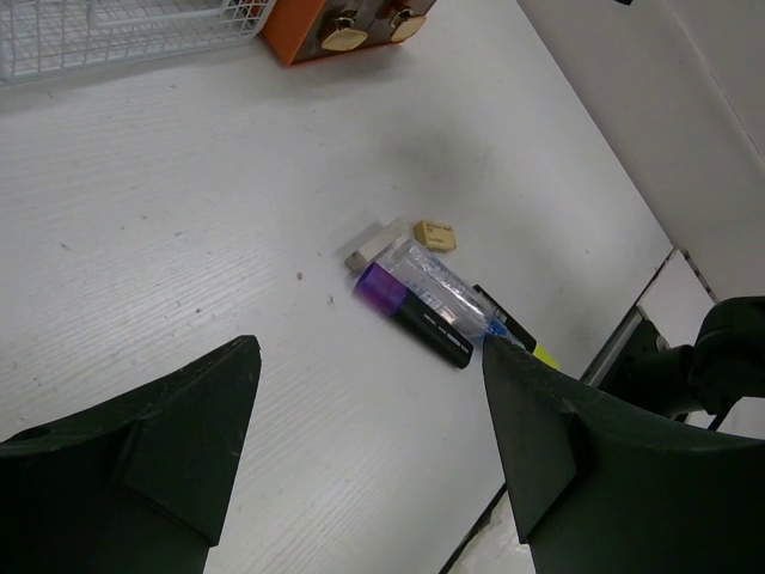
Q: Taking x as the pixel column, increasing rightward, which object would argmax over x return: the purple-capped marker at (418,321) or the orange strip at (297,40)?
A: the purple-capped marker
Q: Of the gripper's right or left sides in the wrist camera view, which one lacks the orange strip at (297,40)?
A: right
